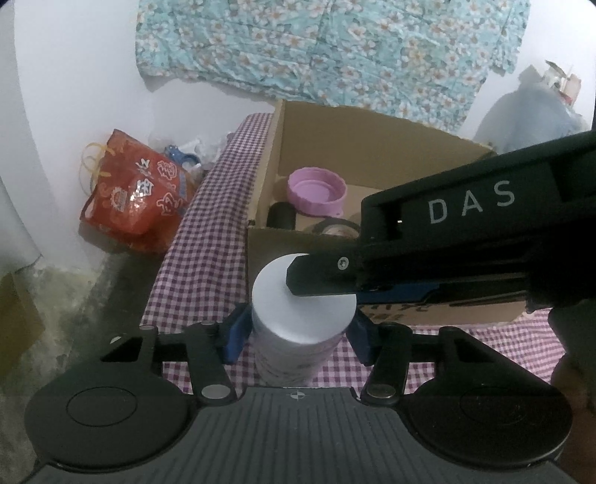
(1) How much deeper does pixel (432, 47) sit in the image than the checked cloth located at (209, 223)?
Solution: 38.3 cm.
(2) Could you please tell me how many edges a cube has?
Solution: A cube has 12 edges.
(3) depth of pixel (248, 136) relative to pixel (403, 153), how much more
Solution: 10.1 cm.
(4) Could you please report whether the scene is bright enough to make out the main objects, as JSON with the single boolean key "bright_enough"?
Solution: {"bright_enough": true}
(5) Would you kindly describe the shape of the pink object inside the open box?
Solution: The pink object is round, like a shallow ring or cup.
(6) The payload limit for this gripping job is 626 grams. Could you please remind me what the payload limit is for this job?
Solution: The payload limit for this job is 626 grams.
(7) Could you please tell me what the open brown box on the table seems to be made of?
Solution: The open brown box seems to be made of cardboard.
